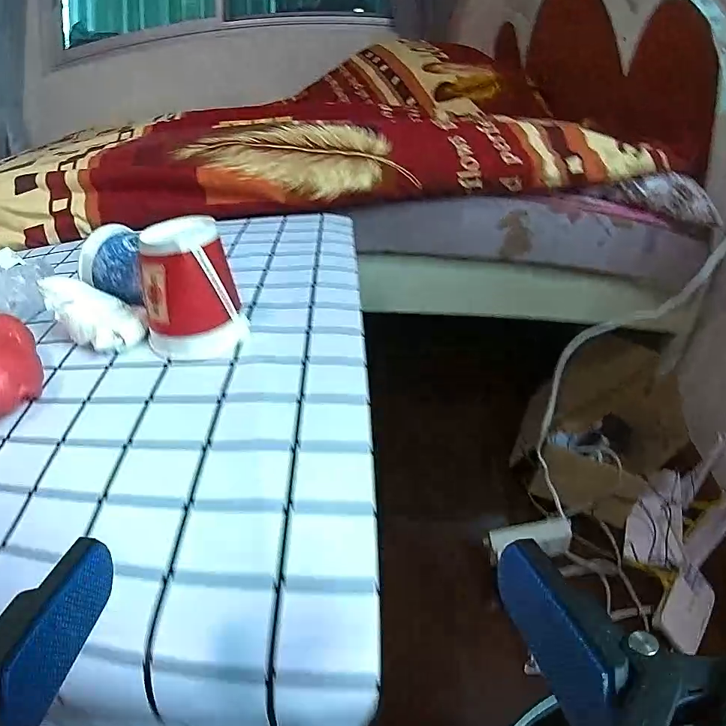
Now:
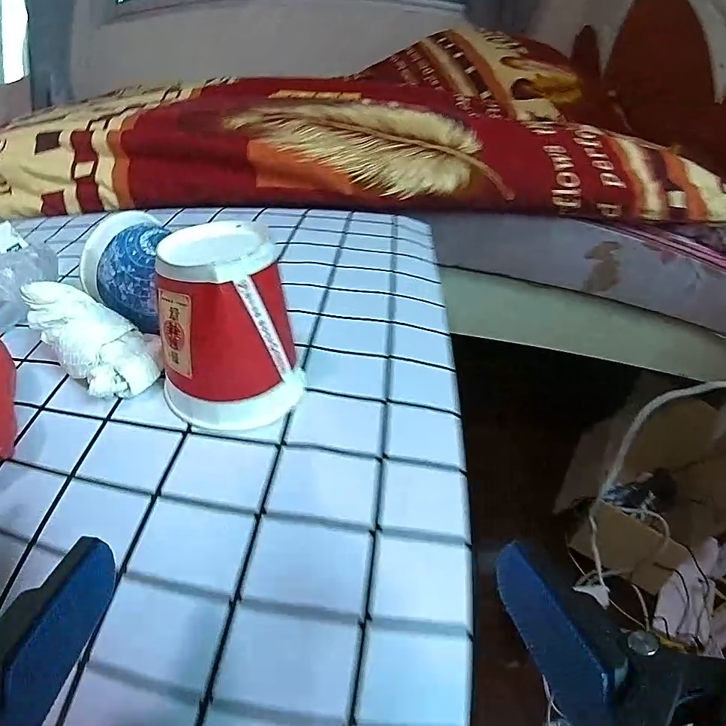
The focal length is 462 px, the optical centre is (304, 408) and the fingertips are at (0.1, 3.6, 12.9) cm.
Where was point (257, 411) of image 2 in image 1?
[216, 343]
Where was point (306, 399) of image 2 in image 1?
[250, 336]
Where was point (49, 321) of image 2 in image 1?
[61, 303]
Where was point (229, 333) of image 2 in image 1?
[192, 287]
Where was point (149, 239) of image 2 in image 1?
[129, 240]
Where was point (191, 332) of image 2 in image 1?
[166, 289]
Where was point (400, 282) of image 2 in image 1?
[323, 259]
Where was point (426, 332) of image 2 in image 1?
[341, 289]
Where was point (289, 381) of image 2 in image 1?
[236, 320]
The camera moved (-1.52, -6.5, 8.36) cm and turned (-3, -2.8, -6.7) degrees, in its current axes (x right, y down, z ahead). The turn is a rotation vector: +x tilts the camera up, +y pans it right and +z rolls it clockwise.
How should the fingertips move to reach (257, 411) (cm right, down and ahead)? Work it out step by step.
In image 1: (216, 343)
Lens distortion: small
Without the rotation = (216, 343) rotated by (3, 2.8, 6.7) degrees = (248, 310)
Parallax in y = 310 - 411 = -101 px
Pixels from centre = 310 - 408 = -98 px
Depth = (focal length * move down - pixels from centre * move ahead) / parallax = (462 * (-6.5) - (-98) * 8.36) / (-101) = (-3003 - (-819.28)) / (-101) = -2183.72 / (-101) = 21.6 cm
Right of the camera = (x - centre x) * depth / focal length = (257 - 304) * 21.6 / 462 = -2.2 cm
Down from the camera = (y - centre y) * depth / focal length = (411 - 408) * 21.6 / 462 = 0.1 cm
Offset = (right, down, depth) - fingertips = (-2.2, 0.1, 21.6) - (0.1, 3.6, 12.9) = (-2.3, -3.5, 8.7) cm
Between the fingers? no
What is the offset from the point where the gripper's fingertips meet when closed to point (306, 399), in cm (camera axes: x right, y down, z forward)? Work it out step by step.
In image 1: (250, 336)
Lens distortion: small
Without the rotation = (250, 336) rotated by (3, 2.8, 6.7) degrees = (283, 307)
Parallax in y = 307 - 399 = -92 px
Pixels from centre = 307 - 408 = -101 px
Depth = (focal length * move down - pixels from centre * move ahead) / parallax = (462 * (-6.5) - (-101) * 8.36) / (-92) = (-3003 - (-844.36)) / (-92) = -2158.64 / (-92) = 23.5 cm
Right of the camera = (x - centre x) * depth / focal length = (306 - 304) * 23.5 / 462 = 0.1 cm
Down from the camera = (y - centre y) * depth / focal length = (399 - 408) * 23.5 / 462 = -0.5 cm
Offset = (right, down, depth) - fingertips = (0.1, -0.5, 23.5) - (0.1, 3.6, 12.9) = (0.0, -4.1, 10.6) cm
Between the fingers? no
